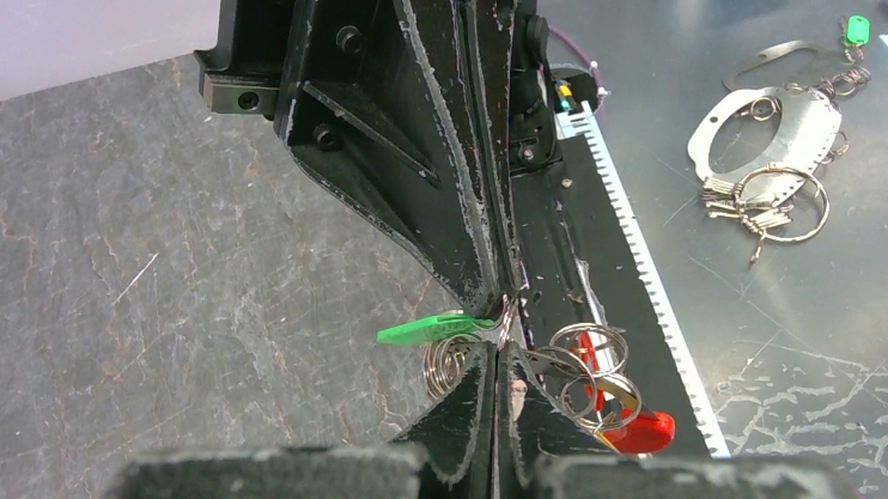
The physical length of the metal plate at (800, 146) comes to roughly 146 mm.
Of the two, the metal plate at (800, 146) and the green key at (455, 320), the one nearest the camera is the green key.
